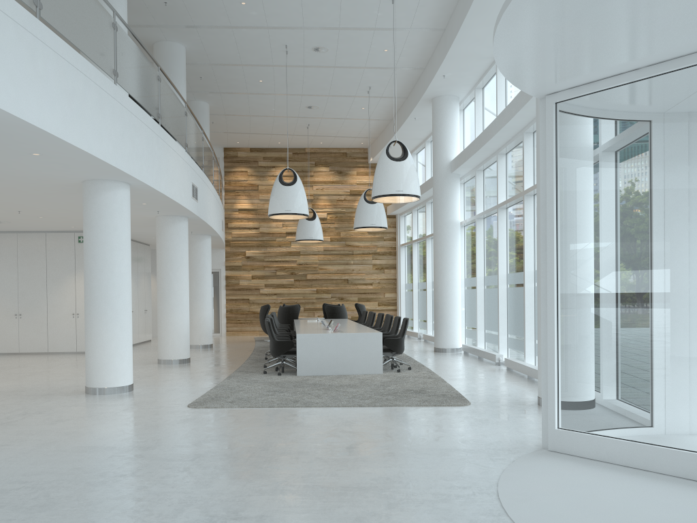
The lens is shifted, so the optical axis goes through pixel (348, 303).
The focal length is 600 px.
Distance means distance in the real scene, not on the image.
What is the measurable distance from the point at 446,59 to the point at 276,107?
6274mm

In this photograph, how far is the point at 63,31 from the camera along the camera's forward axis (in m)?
6.62

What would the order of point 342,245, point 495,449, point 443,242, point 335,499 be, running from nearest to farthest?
1. point 335,499
2. point 495,449
3. point 443,242
4. point 342,245

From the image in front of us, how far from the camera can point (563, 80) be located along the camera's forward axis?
193 inches

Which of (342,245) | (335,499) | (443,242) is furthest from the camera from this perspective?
(342,245)

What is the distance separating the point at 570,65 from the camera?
4.60 meters

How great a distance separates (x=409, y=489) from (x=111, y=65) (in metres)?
6.71

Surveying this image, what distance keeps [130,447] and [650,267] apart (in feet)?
15.6

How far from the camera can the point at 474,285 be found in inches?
573

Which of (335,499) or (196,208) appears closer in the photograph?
(335,499)

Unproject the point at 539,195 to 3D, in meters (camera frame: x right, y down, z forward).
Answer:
(2.35, -1.32, 7.44)

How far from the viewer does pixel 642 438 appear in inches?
187

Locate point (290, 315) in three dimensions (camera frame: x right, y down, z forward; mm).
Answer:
(-1655, 354, 17371)

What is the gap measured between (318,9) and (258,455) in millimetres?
8975

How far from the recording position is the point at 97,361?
8.70 metres

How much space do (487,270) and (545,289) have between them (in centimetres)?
832

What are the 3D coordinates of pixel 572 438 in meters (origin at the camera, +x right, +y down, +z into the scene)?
(1.91, 1.15, 5.15)

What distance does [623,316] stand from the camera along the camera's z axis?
4839 millimetres

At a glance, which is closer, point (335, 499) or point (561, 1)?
point (561, 1)

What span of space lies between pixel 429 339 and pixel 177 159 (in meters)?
9.24

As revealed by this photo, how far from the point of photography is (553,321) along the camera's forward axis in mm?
5264

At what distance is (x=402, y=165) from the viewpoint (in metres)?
10.4

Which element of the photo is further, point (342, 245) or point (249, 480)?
point (342, 245)
